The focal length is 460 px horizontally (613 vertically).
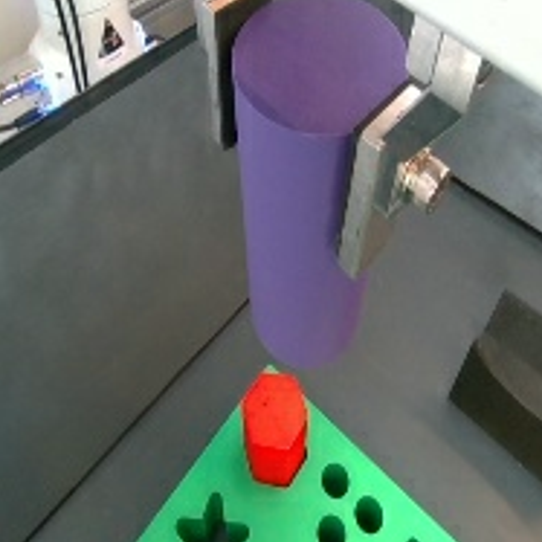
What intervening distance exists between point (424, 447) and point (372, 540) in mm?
116

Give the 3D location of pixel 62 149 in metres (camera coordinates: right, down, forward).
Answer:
(-0.188, -0.082, 0.406)

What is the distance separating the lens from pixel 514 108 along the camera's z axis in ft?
1.886

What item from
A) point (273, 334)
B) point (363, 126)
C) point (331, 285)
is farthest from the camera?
point (273, 334)

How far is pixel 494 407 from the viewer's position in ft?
1.363

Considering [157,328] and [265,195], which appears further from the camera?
[157,328]

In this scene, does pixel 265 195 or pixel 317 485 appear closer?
pixel 265 195

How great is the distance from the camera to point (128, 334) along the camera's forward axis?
43.5 centimetres

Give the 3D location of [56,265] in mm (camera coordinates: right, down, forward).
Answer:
(-191, -4, 401)

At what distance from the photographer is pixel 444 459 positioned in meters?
0.423

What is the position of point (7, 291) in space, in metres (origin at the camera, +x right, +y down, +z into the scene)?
(-0.223, 0.013, 0.379)

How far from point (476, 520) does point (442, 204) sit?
12.04 inches

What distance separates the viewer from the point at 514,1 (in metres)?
0.066

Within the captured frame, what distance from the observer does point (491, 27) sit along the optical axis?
70 mm

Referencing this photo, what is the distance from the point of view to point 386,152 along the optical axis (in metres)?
0.115

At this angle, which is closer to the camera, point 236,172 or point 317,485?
point 317,485

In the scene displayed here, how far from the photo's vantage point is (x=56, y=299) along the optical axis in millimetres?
400

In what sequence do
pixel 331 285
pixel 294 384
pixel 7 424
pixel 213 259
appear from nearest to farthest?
1. pixel 331 285
2. pixel 294 384
3. pixel 7 424
4. pixel 213 259

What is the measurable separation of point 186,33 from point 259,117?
0.439 m

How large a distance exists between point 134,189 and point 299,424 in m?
0.236

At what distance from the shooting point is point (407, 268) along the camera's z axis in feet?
1.770

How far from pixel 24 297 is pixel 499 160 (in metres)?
0.554

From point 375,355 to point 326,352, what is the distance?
0.990 ft
